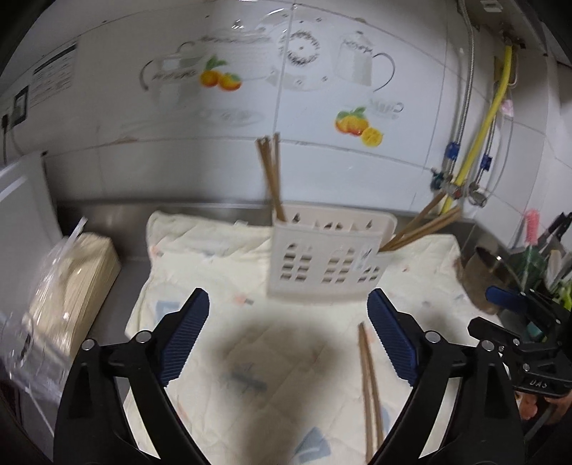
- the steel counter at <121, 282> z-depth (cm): 31
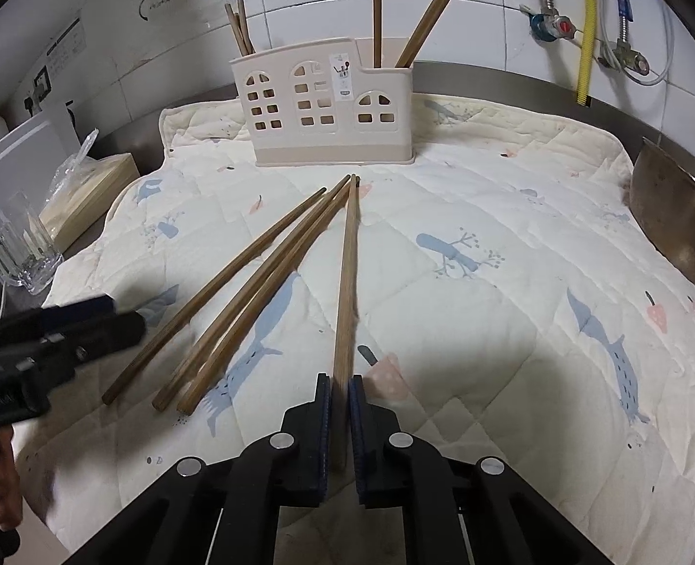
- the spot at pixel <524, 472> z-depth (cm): 9
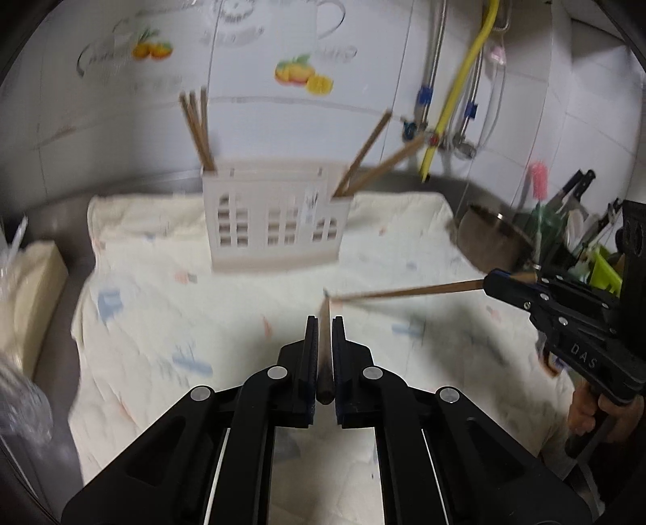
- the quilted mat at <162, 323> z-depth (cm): 24
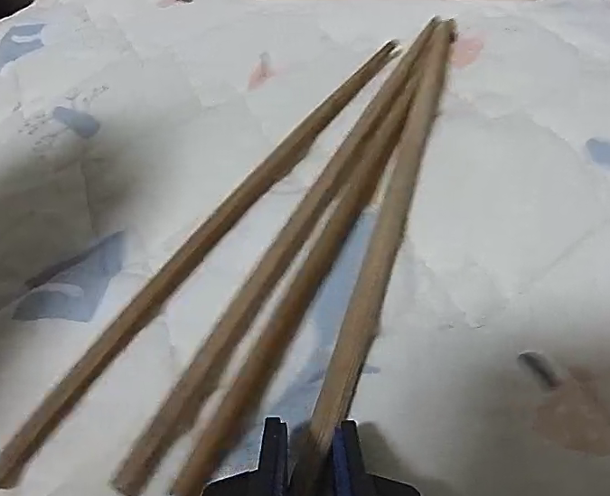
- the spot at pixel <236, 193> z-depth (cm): 19
